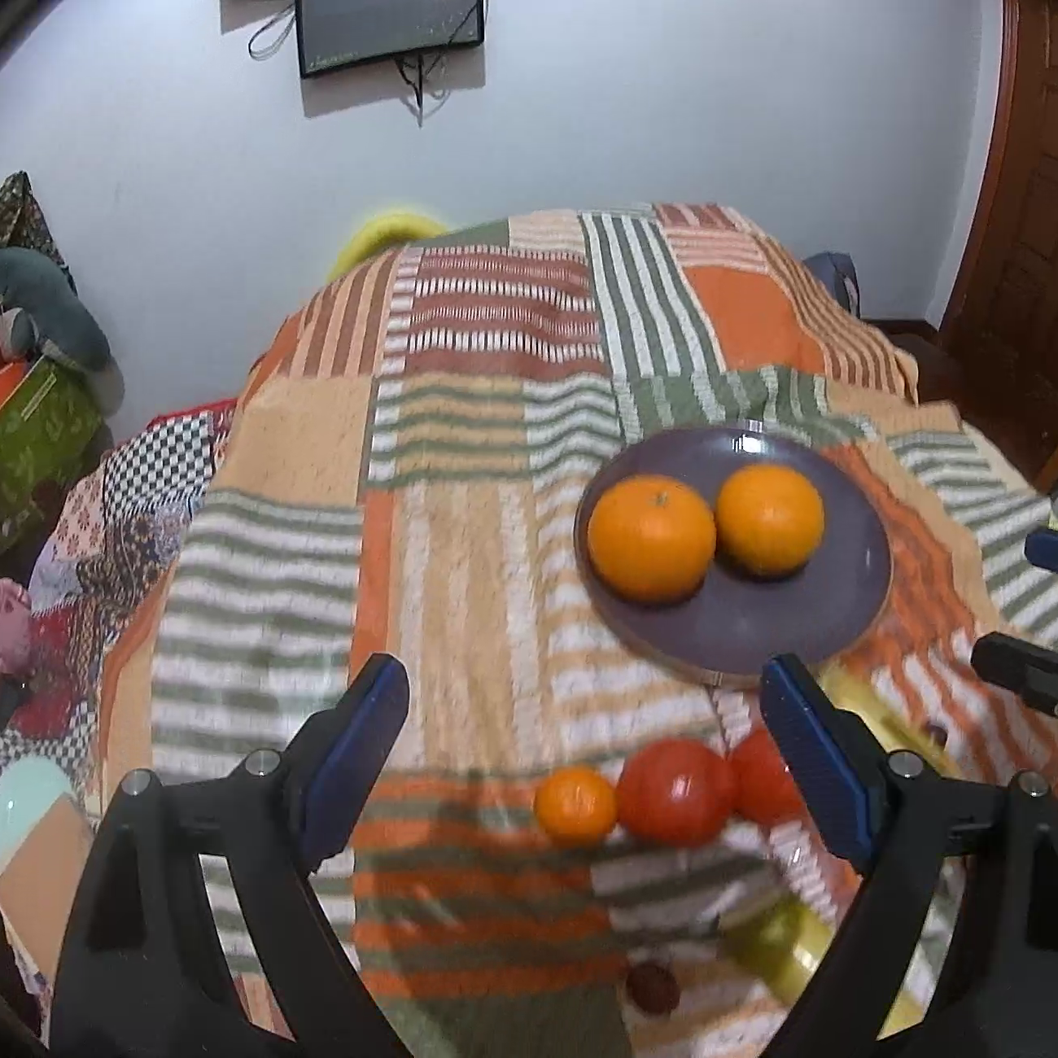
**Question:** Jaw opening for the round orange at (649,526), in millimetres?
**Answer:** 66 millimetres

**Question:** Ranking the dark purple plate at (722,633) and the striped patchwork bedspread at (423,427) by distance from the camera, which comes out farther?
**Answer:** the striped patchwork bedspread

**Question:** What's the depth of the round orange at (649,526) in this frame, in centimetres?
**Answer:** 24.7 centimetres

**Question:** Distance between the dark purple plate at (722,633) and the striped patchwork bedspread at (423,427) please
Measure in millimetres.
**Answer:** 244 millimetres

